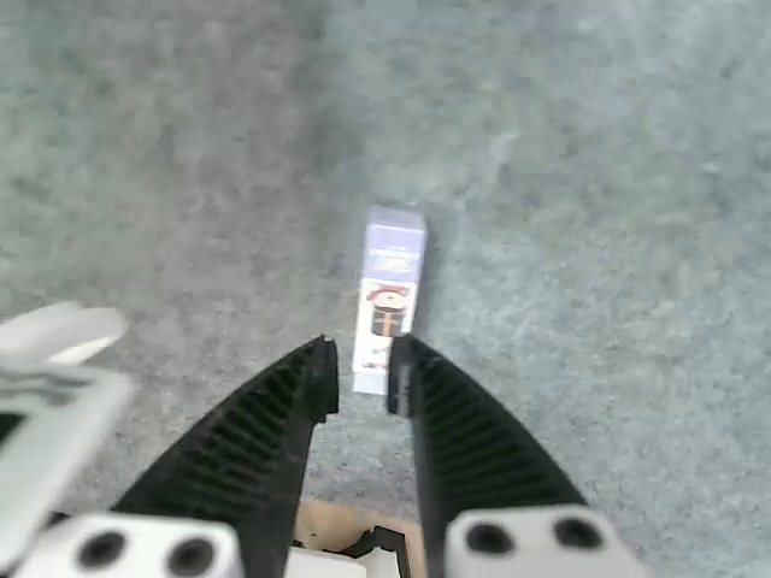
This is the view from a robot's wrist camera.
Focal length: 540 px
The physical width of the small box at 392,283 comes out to 0.017 m.
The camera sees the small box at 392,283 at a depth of 0.160 m.
